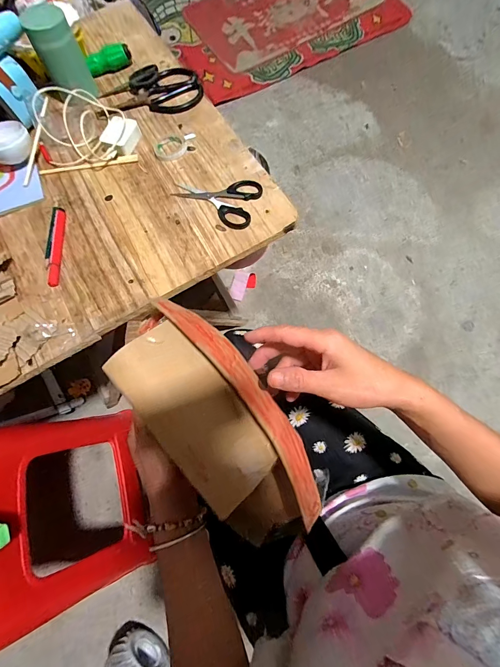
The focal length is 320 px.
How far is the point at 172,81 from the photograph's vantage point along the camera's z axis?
0.606m

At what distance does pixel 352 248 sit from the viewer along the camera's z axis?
1.080 metres

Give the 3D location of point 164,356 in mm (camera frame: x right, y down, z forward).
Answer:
(-78, 21, 289)

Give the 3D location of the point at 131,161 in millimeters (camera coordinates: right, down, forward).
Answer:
(-194, -282, 522)

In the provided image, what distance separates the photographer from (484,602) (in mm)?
196

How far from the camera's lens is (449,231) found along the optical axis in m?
1.096

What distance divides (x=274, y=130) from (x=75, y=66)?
3.046 feet

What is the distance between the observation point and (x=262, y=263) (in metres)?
1.071

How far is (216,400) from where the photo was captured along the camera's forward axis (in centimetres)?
28.2

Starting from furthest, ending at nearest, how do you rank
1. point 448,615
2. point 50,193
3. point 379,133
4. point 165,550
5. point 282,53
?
point 282,53 → point 379,133 → point 50,193 → point 165,550 → point 448,615

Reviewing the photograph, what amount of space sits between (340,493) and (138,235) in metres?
0.466

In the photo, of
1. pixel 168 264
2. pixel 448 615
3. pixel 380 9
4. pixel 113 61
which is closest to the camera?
pixel 448 615

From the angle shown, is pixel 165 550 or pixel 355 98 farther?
pixel 355 98

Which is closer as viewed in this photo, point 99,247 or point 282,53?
point 99,247

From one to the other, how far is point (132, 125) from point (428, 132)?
128.4 centimetres

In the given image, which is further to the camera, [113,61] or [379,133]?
[379,133]

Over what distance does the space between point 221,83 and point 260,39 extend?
1.088 feet

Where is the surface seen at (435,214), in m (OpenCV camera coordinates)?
(0.659, -0.424, 1.130)

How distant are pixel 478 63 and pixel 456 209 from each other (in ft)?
2.546

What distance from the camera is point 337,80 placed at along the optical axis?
4.623 feet

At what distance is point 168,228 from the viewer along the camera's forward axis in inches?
18.59

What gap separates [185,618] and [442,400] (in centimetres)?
30.9

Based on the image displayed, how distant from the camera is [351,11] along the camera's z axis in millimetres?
1600
